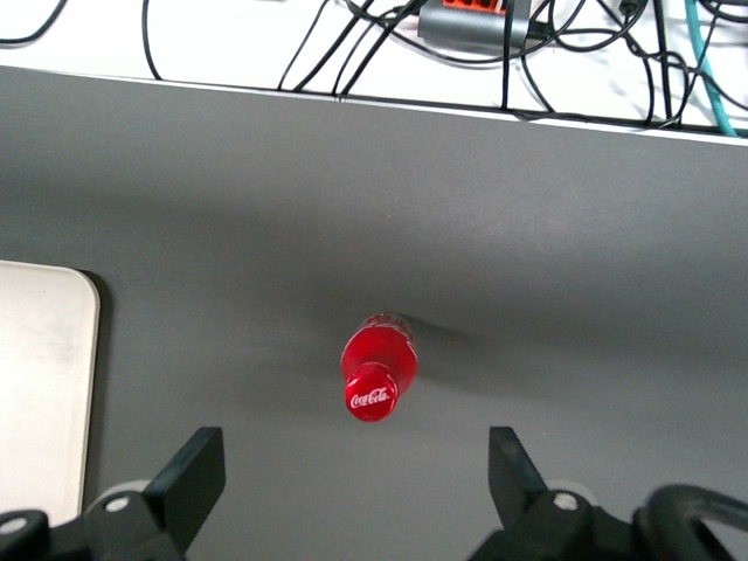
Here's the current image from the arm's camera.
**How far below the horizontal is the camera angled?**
86 degrees.

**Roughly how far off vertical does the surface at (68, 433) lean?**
89 degrees.

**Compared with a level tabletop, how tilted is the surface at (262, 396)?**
0 degrees.

